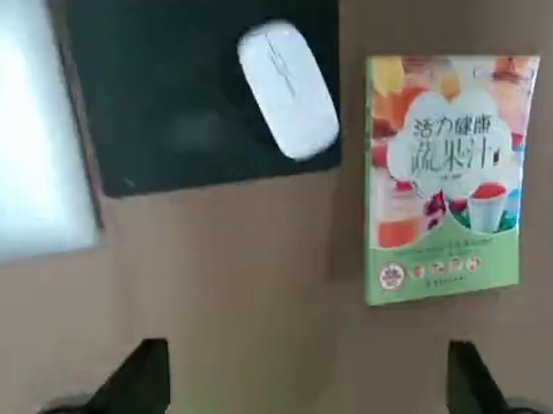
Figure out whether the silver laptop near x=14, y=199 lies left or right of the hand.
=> left
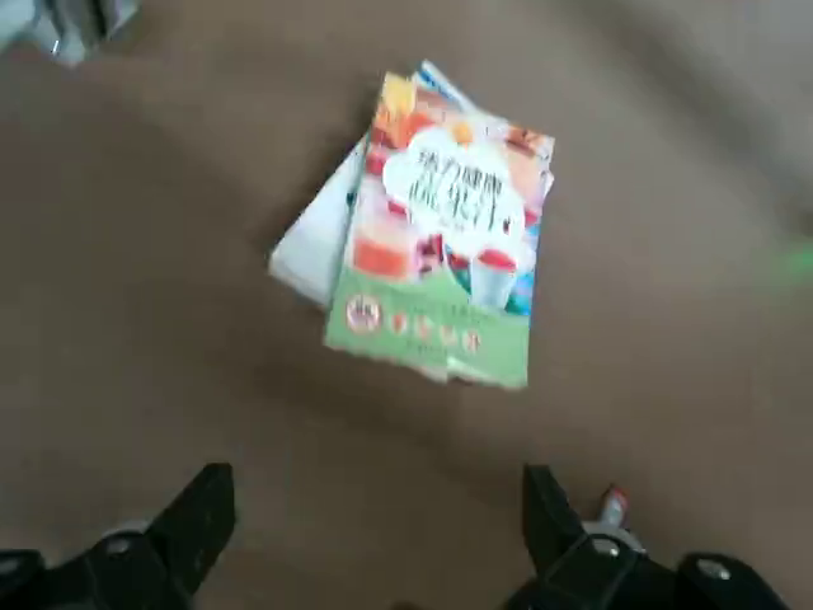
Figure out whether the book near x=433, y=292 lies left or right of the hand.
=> right
